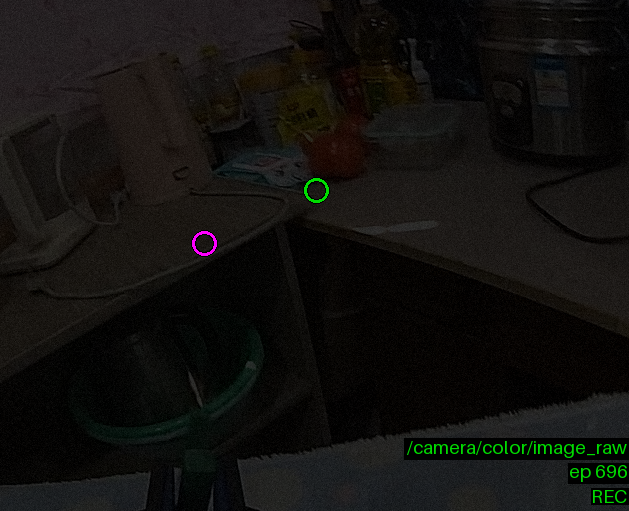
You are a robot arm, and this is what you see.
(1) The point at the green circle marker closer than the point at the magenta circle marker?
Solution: No.
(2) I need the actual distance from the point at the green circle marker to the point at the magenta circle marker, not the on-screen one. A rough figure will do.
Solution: Roughly 25 centimeters.
